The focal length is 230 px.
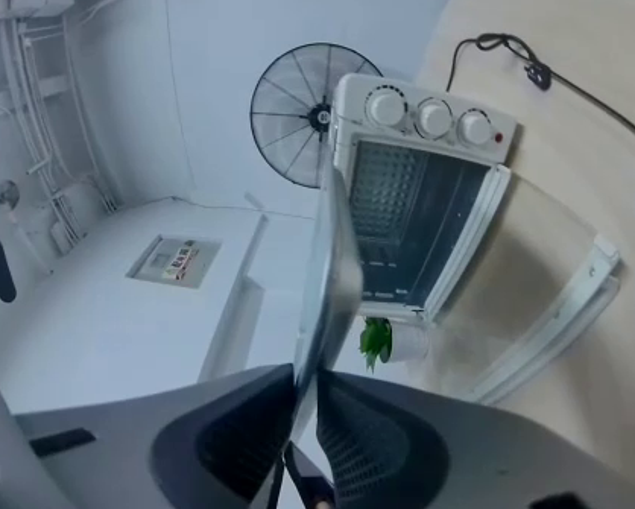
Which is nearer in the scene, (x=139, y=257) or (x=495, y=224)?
(x=495, y=224)

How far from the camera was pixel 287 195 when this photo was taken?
183.7 centimetres

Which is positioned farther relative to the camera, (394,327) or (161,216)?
(161,216)

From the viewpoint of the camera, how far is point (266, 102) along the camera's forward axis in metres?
1.070

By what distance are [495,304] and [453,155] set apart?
238 mm

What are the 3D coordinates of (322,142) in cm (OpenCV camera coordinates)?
(3.6, -64.4, 123.1)

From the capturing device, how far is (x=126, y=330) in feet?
3.214

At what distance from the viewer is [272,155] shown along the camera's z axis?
1.263 m

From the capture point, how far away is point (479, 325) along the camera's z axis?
343mm

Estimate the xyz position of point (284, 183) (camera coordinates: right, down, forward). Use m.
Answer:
(-0.259, -0.575, 1.773)

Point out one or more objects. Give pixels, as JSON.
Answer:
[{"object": "black cable", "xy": [593, 99]}]

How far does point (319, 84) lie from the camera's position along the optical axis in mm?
1022

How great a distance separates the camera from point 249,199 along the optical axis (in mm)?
1892

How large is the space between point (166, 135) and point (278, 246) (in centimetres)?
132.4

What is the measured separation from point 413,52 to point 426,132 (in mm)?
1460

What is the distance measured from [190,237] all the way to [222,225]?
0.269 metres

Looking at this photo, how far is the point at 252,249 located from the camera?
5.319 feet
